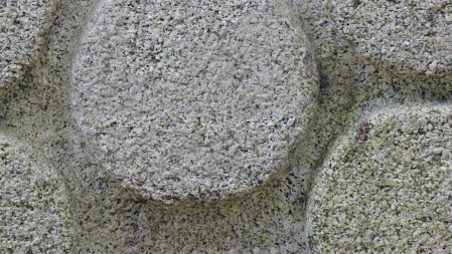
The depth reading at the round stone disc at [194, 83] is 75 cm.
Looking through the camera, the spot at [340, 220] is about 75 cm away.
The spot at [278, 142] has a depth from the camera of 75 cm.
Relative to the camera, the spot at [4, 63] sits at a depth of 76 cm.
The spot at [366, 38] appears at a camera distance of 75 cm.
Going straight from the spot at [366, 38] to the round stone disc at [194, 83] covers 9 cm.
